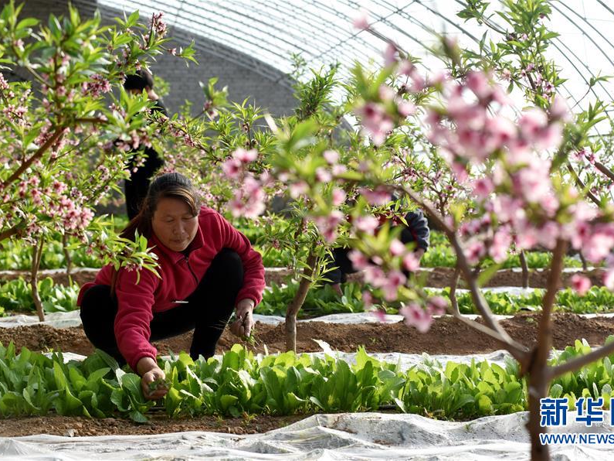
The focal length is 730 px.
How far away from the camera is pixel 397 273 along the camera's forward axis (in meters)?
1.33

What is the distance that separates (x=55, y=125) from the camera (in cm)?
204

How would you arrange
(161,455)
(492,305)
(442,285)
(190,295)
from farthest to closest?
(442,285)
(492,305)
(190,295)
(161,455)

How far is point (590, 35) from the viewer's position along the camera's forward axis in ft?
35.4

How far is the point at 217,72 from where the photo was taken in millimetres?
20054

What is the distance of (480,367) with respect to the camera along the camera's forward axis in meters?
3.30

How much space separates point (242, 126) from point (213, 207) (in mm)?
3312

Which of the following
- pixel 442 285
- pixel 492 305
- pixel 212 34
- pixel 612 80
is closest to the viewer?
pixel 492 305

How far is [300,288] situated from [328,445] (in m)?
1.51

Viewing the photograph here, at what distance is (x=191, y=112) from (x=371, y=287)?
14.7 m

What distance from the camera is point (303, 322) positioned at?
5289 millimetres

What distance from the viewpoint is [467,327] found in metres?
5.10

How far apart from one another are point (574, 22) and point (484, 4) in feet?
26.0

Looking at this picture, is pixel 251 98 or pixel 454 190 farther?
pixel 251 98

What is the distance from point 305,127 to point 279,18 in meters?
17.1

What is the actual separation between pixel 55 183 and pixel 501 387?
1.96 metres

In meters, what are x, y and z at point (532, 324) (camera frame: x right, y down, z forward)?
(1.64, 0.68, 5.29)

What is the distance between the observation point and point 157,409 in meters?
2.97

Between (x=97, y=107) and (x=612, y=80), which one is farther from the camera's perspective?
(x=612, y=80)

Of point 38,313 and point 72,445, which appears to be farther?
point 38,313

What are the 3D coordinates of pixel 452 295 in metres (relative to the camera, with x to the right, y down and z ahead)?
(0.44, 0.20, 2.22)

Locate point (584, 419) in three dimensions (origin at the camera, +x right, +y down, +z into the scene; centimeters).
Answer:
(103, 70, 271)

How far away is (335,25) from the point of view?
16.4 meters
